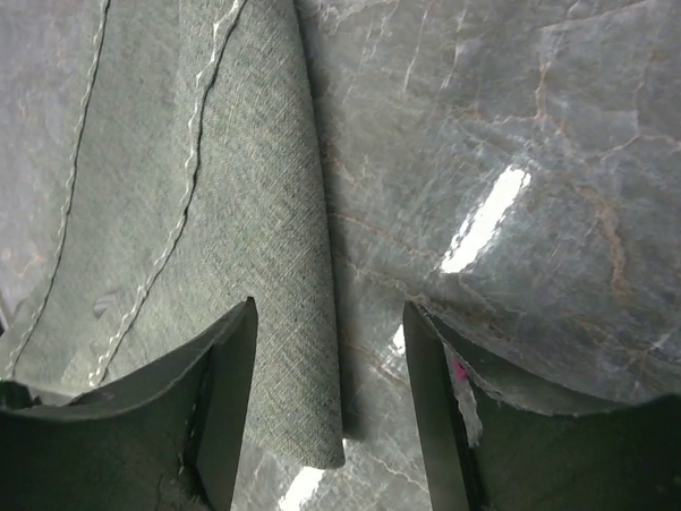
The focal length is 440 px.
From where the picture was taken, pixel column 366, row 289 is about 169 millimeters away.
Pixel column 17, row 210 appears at a camera distance of 443 millimeters.
The distance between the camera and pixel column 161, row 210 comes out to 257 millimeters.
From the lens, pixel column 224, row 445 is about 104 millimeters away.
The image puts pixel column 171, row 43 at a depth of 237 millimeters.
The estimated distance from pixel column 161, row 210 to pixel column 366, row 289 is 150 millimeters.
